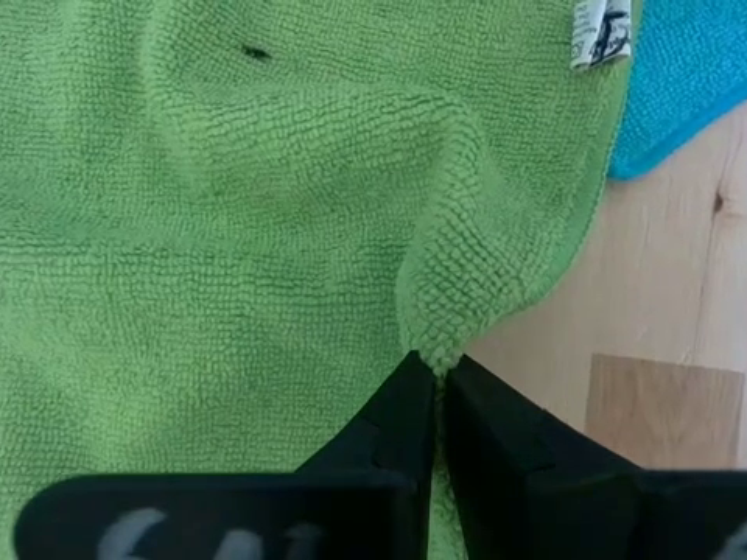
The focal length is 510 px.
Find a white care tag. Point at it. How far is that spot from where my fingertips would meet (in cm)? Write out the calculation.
Where the fingertips would meet: at (432, 373), depth ≈ 11.0 cm
White care tag: at (601, 36), depth ≈ 13.6 cm
Ahead = object depth - fingertip depth = 13.6 - 11.0 = 2.6 cm
Right of the fingertips ≈ 4.9 cm
Down from the fingertips ≈ -8.7 cm
Total distance = sqrt(ahead^2 + right^2 + down^2) = sqrt(2.6^2 + 4.9^2 + (-8.7)^2) = 10.3 cm
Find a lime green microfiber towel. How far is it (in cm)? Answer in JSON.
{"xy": [234, 195], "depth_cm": 13.1}
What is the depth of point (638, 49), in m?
0.148
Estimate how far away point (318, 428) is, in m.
0.128
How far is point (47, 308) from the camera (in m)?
0.124
